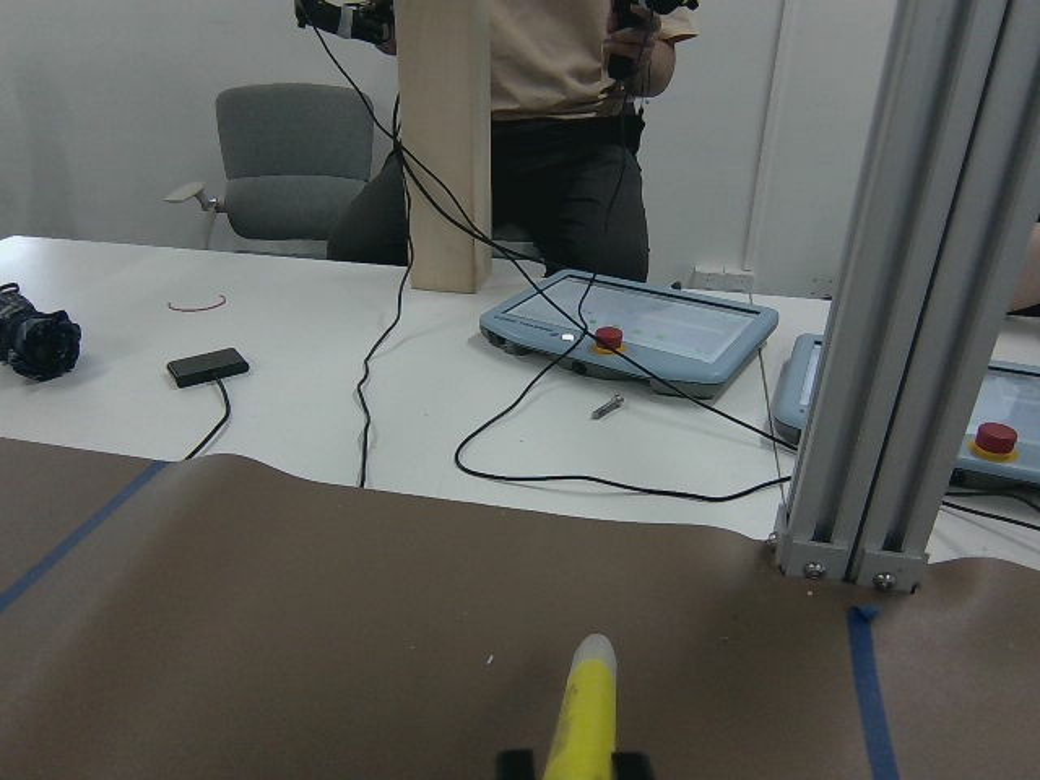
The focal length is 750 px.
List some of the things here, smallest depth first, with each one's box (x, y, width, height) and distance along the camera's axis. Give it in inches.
black cable bundle: [0, 283, 81, 97]; 30.7 in
gray office chair: [166, 84, 208, 158]; 84.4 in
white power strip: [689, 265, 65, 27]; 90.3 in

